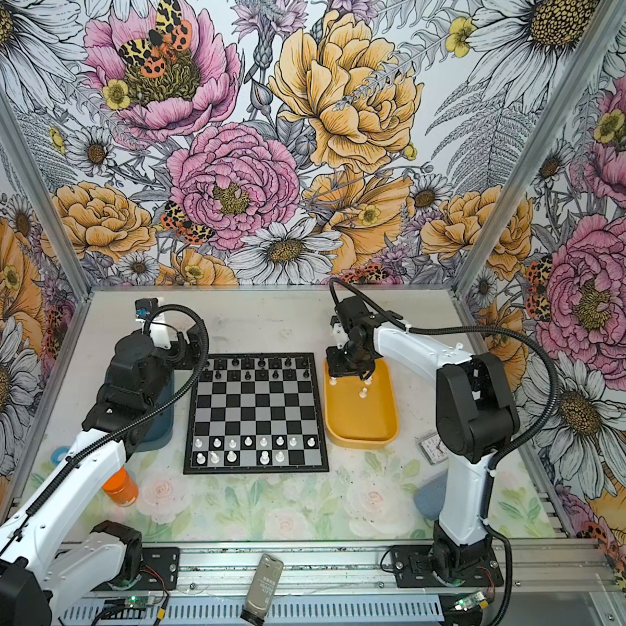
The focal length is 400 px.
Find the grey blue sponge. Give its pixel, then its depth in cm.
(430, 497), 83.4 cm
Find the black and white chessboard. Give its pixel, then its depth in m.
(266, 416), 0.939 m
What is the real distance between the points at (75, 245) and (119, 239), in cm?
12.9
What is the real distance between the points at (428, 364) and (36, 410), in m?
0.945
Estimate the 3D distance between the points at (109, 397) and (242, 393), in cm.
41.5
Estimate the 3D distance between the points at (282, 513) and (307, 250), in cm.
70.8
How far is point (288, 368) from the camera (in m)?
1.028
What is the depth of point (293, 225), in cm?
110.8
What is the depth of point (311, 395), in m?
0.978
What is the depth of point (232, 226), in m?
1.105
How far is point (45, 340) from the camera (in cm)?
106.8
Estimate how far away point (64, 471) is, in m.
0.490
